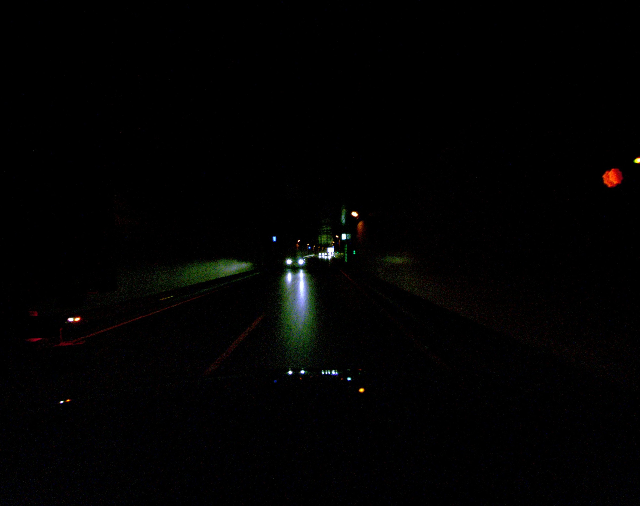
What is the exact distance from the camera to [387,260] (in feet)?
31.5

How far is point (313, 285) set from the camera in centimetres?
1176

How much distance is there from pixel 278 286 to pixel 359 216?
27.0 feet

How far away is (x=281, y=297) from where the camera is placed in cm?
863

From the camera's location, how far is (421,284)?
6.16m

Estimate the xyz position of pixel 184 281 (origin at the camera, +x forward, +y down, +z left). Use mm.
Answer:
(9871, 1156, 6009)

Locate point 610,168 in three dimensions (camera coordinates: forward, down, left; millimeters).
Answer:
(2066, -795, -2660)

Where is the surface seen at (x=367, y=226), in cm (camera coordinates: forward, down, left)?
(1374, -176, -279)

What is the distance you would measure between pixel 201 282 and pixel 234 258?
4.27 meters

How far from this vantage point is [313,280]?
13.7m

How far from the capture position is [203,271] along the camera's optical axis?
11375 mm

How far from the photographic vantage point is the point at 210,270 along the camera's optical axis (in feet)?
39.7

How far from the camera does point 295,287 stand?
36.3 ft

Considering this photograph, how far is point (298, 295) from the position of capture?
9009 mm
